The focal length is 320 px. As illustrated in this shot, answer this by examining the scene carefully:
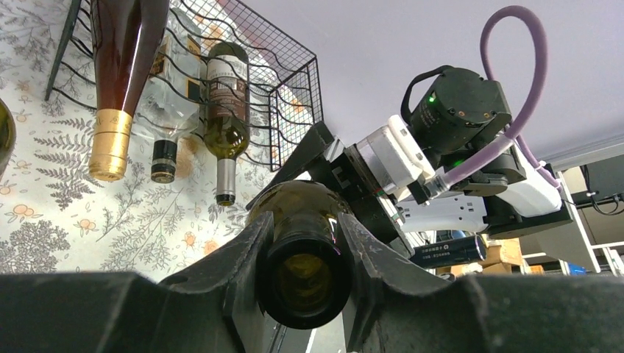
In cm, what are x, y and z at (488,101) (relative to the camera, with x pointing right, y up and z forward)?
(14.2, 6.4, 25.6)

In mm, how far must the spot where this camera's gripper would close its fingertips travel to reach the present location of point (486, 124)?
186

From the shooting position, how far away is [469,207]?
53.3 centimetres

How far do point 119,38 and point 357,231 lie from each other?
1.076 feet

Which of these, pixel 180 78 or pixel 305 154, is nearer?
pixel 305 154

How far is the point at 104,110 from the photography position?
292 millimetres

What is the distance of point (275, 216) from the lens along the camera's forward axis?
0.152 metres

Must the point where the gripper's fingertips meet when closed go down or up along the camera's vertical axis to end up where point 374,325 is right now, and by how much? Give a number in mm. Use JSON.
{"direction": "down", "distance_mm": 17}

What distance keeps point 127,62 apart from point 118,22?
4.2 cm

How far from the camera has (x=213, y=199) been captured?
0.518m

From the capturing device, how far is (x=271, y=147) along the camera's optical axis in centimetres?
66.1

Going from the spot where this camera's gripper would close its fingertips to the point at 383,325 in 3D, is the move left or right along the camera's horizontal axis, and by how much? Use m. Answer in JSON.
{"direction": "right", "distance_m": 0.018}

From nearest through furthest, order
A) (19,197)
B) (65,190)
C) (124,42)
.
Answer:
(124,42) → (19,197) → (65,190)

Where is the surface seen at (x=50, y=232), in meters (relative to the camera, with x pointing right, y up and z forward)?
(-0.294, -0.059, 0.349)

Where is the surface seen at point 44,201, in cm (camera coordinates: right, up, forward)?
(-30.5, -2.5, 35.4)

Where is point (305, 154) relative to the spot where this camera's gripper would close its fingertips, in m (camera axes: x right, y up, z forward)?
(-0.005, 0.041, 0.131)

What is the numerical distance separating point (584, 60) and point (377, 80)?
0.390m

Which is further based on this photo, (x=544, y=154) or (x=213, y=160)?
(x=544, y=154)

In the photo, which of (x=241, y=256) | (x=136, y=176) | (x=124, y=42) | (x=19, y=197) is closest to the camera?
(x=241, y=256)

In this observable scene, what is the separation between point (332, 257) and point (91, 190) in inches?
15.87

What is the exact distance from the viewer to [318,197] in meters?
0.165

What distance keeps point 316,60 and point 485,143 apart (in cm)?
47.7

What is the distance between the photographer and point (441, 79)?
25.9 centimetres

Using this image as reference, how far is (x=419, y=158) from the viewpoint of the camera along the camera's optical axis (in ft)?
0.715

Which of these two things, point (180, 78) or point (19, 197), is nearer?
point (19, 197)

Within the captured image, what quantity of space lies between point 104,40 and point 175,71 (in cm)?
13.8

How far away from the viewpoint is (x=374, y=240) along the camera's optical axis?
0.341ft
